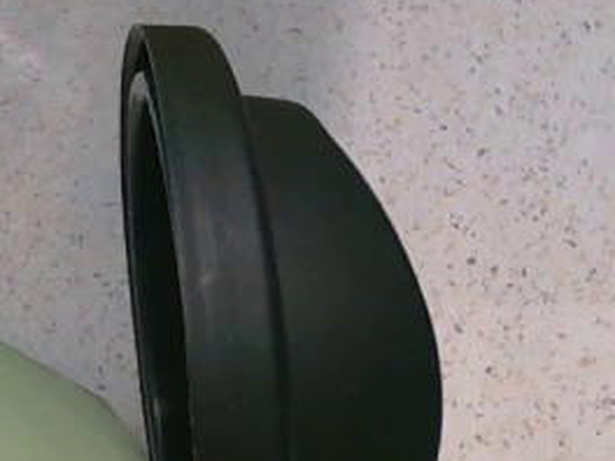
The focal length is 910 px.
- Determine whether point (460,415) or point (534,57) is closer to the camera.
= point (460,415)
- Determine whether point (31,192) or point (350,213) is closer to the camera.
= point (350,213)
- In this picture, how far from the camera is point (352,36)? (in cm)
= 44.9
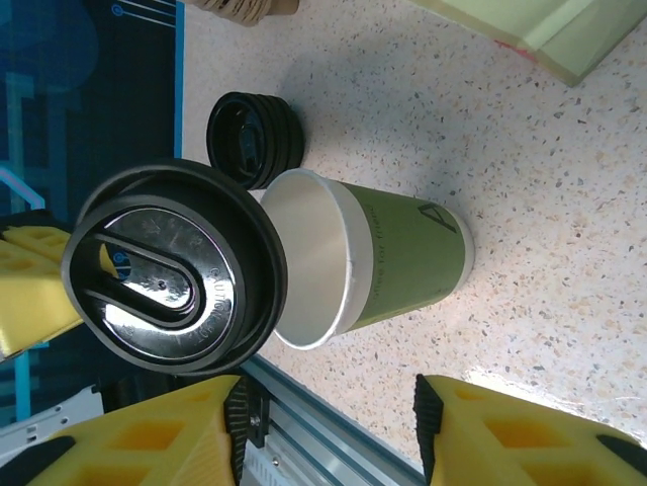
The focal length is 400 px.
- Determine whether point (578,187) or point (456,362) is closer to the camera.
= point (578,187)
- Determine whether point (378,317) or point (445,100) is closer to the camera.
= point (378,317)
- In this picture, how far from the camera is point (292,178)? (in cm)
= 19.7
